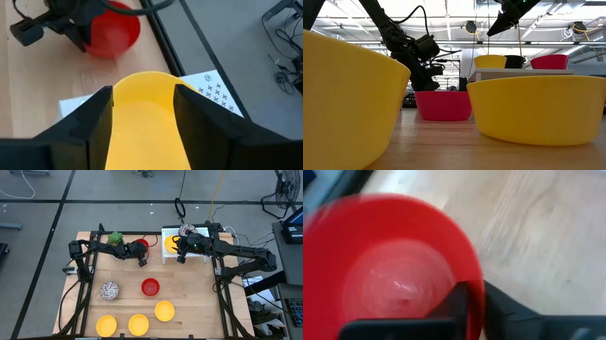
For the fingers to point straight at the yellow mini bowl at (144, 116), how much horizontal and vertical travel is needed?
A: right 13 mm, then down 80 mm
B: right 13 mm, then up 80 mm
A
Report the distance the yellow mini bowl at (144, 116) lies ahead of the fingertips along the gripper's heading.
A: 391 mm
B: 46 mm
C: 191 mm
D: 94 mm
D
